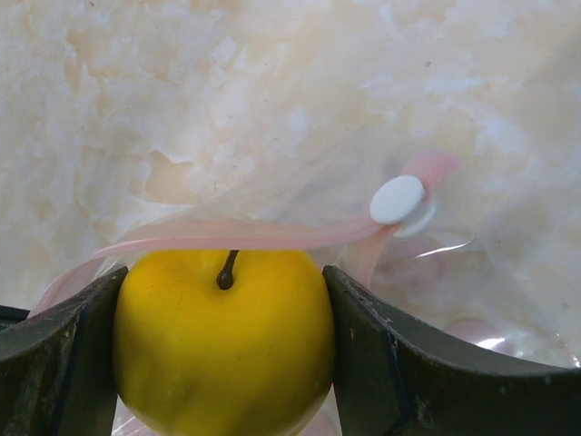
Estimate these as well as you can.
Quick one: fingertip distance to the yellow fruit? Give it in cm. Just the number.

5.1

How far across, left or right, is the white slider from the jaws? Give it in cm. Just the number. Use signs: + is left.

-7.6

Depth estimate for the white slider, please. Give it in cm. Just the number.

17.7

